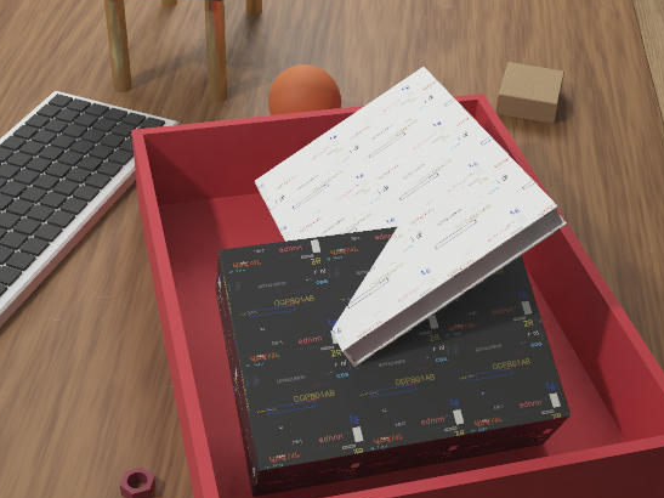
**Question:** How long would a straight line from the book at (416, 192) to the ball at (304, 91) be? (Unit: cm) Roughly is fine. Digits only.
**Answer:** 26

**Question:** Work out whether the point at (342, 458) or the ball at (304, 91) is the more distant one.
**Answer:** ball at (304, 91)

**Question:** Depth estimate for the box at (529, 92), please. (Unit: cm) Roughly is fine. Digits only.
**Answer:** 109

